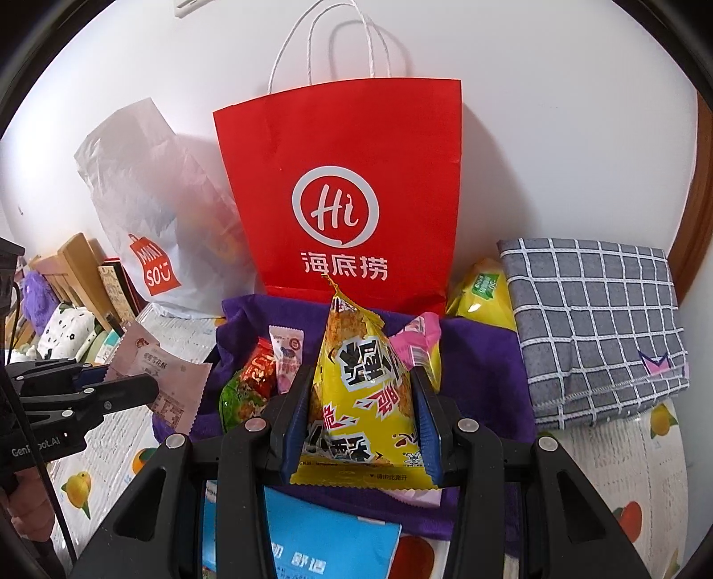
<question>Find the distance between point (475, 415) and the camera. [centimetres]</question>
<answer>23.5 cm</answer>
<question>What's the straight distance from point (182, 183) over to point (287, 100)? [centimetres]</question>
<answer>16.8 cm</answer>
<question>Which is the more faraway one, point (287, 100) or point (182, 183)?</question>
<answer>point (182, 183)</answer>
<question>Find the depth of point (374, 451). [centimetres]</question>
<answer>8.3 cm</answer>
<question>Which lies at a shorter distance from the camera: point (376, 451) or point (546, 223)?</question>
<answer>point (376, 451)</answer>
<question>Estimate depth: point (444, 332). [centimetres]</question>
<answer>29.0 cm</answer>
